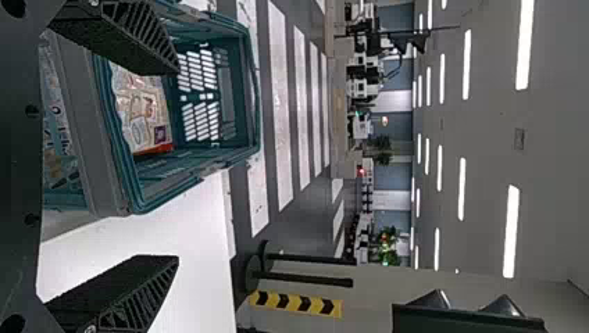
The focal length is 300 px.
Compare the depth of pixel (299, 310) and pixel (367, 13). Which is farther? Answer in JSON.
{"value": "pixel (367, 13)"}
depth check: pixel (486, 196) vs pixel (277, 244), which is farther
Answer in JSON.
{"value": "pixel (486, 196)"}
Estimate the true distance between pixel (486, 196) and pixel (299, 310). Measure in m. Answer in JSON.
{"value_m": 3.66}
the depth at pixel (306, 305), in m? Answer in JSON.
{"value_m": 2.47}
I'd like the distance from the camera to pixel (532, 282). Measure in m. Answer in JSON.
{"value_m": 2.61}
What's the camera depth reading for pixel (342, 311), in m? Answer in JSON.
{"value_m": 2.44}
Pixel (342, 311) from pixel (306, 305), distance, in m? Answer in JSON.
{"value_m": 0.30}
